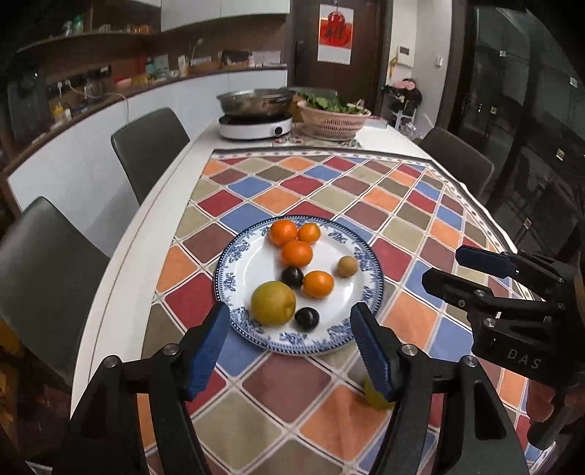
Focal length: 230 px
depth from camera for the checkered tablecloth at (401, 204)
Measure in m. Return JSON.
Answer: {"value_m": 0.421}
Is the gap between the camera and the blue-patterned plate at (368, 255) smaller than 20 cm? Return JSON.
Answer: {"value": false}
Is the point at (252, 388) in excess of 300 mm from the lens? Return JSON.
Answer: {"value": false}
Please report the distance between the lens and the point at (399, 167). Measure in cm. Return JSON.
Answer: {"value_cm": 55.9}
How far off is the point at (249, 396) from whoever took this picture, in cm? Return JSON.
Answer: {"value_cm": 18.6}
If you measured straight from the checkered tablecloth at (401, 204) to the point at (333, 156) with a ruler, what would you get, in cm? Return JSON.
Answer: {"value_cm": 24.0}
